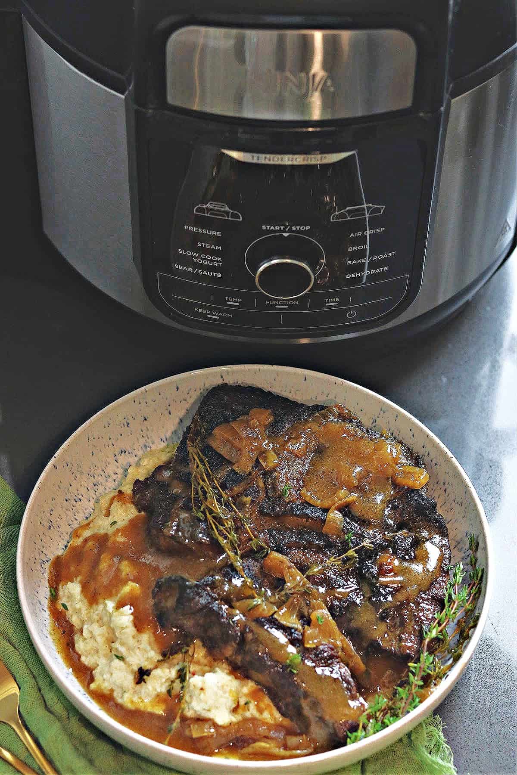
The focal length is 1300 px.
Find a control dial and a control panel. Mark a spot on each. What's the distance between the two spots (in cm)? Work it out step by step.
Control dial: pixel (284, 263), depth ~ 76.8 cm
Control panel: pixel (284, 237), depth ~ 75.8 cm
Offset across the image ~ 1.4 cm
Depth offset = 76.8 - 75.8 = 1.0 cm
Total distance = sqrt(offset across the image**2 + depth offset**2) = sqrt(1.4**2 + 1.0**2) = 1.7 cm
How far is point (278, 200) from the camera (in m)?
0.742
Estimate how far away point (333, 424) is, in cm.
88.8
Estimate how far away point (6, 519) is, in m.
0.882
